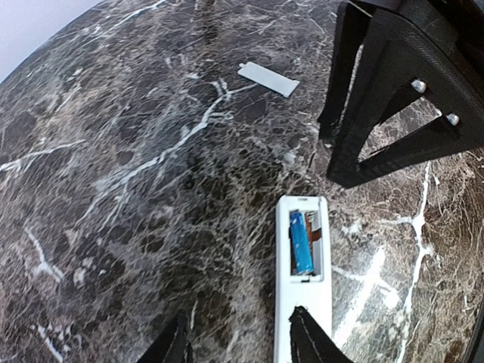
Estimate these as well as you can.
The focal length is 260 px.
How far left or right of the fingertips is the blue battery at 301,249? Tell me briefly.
Around 0.040m to the right.
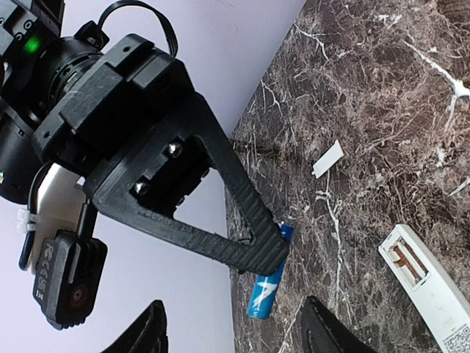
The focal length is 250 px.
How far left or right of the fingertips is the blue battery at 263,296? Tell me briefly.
Around 0.012m to the right.
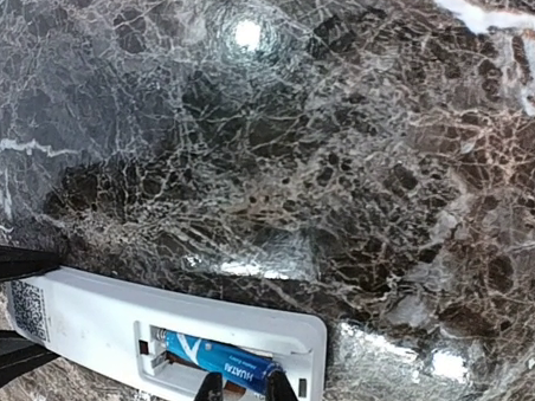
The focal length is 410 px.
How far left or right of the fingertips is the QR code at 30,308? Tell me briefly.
Around 0.095m to the left.
